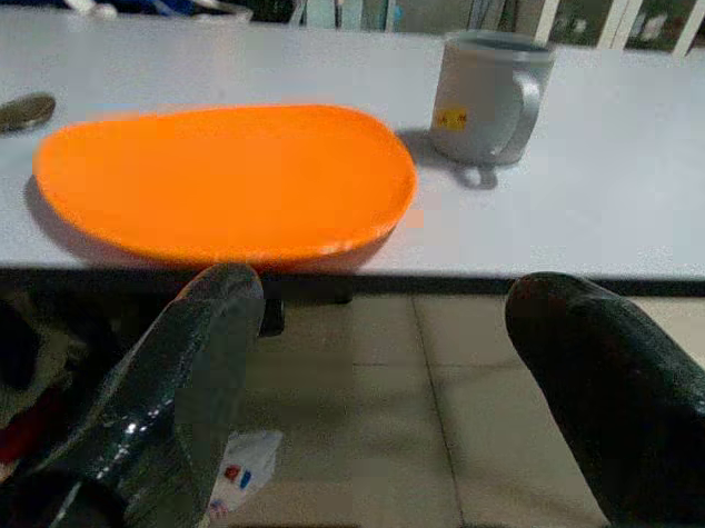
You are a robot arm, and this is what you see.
Between pixel (299, 268) and pixel (251, 300), the one that lies farther from the camera is pixel (299, 268).
Pixel (468, 175) sits 328 millimeters from the camera.
The picture puts pixel (77, 138) at a depth of 286 millimeters.
Relative to the camera, pixel (603, 271) sits at a depth of 243 millimeters.
The distance between the lens and pixel (307, 511) is 780 millimeters.
Going straight from pixel (468, 175) to pixel (603, 271) covers 121 millimeters.
The Euclidean distance from pixel (407, 123) to pixel (299, 268) measures 235 millimeters.
The direct distance between pixel (251, 300) and pixel (307, 511) works out to 811 millimeters.
